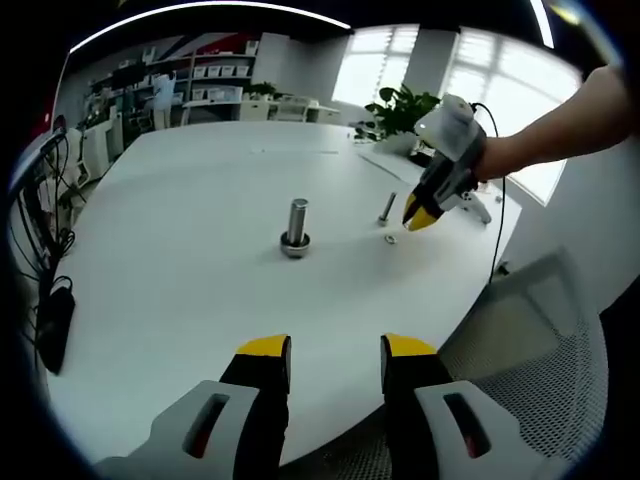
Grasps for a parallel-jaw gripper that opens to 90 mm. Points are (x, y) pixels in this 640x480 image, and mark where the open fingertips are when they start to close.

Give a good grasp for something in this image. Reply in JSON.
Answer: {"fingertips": [[268, 221], [324, 231]]}

